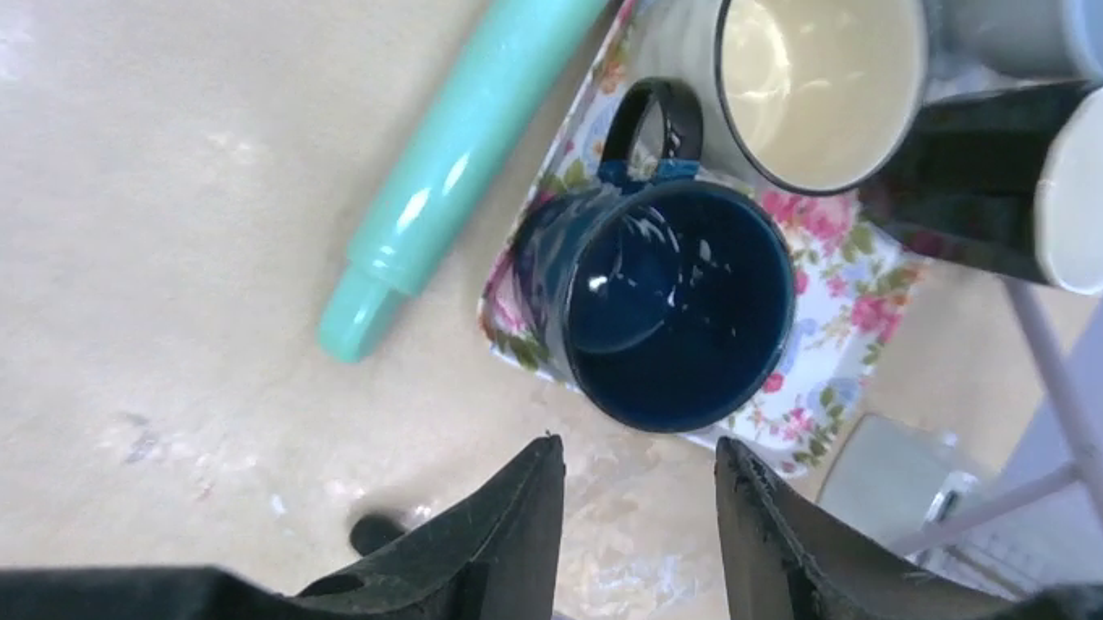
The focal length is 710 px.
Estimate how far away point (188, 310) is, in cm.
25.5
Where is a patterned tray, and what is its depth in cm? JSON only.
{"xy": [857, 274], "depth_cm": 37.9}
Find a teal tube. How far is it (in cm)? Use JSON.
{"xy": [548, 4], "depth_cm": 24.3}
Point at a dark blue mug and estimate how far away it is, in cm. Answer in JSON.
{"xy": [653, 267], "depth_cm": 31.7}
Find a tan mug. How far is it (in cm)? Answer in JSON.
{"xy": [791, 41], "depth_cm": 30.1}
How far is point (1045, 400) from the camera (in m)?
0.488
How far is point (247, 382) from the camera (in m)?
0.270
